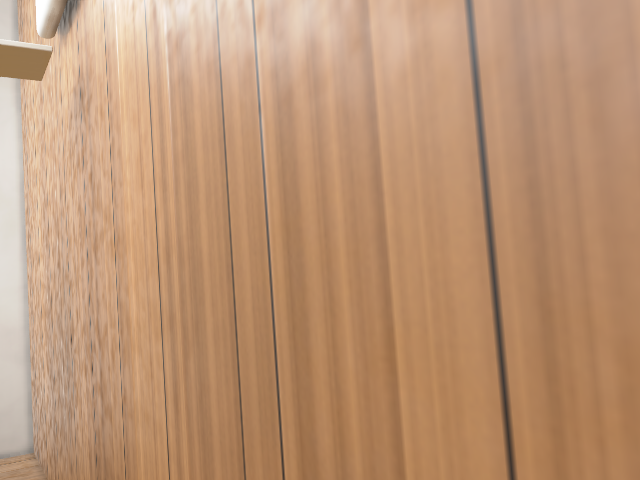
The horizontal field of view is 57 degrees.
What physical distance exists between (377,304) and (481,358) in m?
0.11

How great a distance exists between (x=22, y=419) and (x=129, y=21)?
224.0cm

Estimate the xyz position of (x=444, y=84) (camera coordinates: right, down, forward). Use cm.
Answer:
(8.3, -10.4, 39.1)

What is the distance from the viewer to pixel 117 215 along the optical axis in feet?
3.89

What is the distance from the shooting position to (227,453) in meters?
0.72

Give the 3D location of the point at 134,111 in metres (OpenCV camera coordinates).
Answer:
(-0.334, -0.232, 1.056)

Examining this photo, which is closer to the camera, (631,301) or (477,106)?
(631,301)

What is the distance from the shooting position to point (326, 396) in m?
0.53

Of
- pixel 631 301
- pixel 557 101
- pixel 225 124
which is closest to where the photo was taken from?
pixel 631 301

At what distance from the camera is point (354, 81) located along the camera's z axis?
478mm

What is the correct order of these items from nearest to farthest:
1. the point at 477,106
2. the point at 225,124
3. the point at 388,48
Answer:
the point at 477,106
the point at 388,48
the point at 225,124

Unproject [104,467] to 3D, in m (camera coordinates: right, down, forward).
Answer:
(-0.498, 0.525, 1.354)

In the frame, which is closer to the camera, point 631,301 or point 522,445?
point 631,301

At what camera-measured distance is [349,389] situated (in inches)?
19.48

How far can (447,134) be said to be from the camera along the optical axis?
389mm

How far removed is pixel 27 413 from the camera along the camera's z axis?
2676 mm

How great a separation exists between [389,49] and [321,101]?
0.10 metres

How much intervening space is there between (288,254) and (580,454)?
333 mm

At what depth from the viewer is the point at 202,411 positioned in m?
0.80

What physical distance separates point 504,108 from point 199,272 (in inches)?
21.10

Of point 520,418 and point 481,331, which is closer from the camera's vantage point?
point 520,418

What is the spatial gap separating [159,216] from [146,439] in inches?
16.03

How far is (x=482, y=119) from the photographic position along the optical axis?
1.192ft
